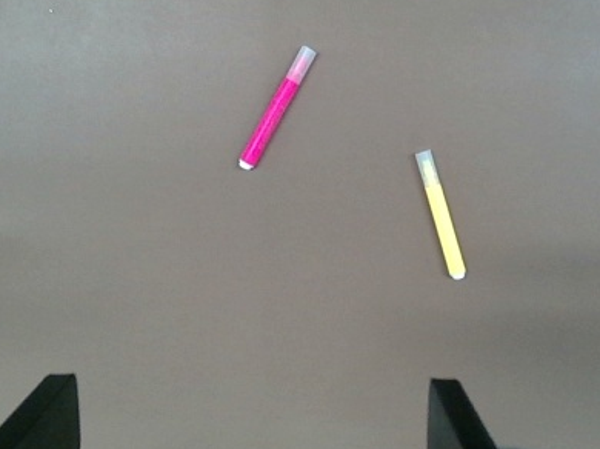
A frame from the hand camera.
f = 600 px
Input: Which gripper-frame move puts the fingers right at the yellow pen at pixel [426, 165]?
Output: Along the gripper's own axes, the yellow pen at pixel [426, 165] is offset from the fingertips by 0.139 meters to the right, 0.022 meters up and 0.419 meters forward.
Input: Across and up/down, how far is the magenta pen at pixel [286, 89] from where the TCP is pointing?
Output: In the plane at right angles to the fingers, the tool must move to align with the magenta pen at pixel [286, 89] by 0.003 meters to the right and 0.094 meters up.
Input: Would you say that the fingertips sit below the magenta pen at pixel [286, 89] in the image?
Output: Yes.
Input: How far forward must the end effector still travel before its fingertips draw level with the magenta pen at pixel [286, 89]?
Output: The magenta pen at pixel [286, 89] lies ahead of the gripper tips, along the gripper axis, by 0.428 meters.
